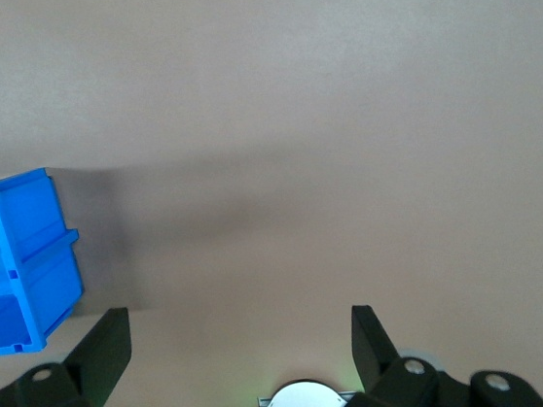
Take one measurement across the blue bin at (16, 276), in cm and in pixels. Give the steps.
Actual size: about 25.9 cm
Opposite edges: (17, 176), (17, 352)
Size in pixels = 352 - 176 = 176 px
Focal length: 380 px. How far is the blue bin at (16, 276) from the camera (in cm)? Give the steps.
Distance from the camera = focal length * actual size / size in pixels = 380 * 25.9 / 176 = 55.9 cm
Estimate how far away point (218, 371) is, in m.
0.712
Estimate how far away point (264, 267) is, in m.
0.654
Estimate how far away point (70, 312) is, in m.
0.643
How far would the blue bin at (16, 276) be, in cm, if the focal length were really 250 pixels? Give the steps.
Distance from the camera = focal length * actual size / size in pixels = 250 * 25.9 / 176 = 36.8 cm
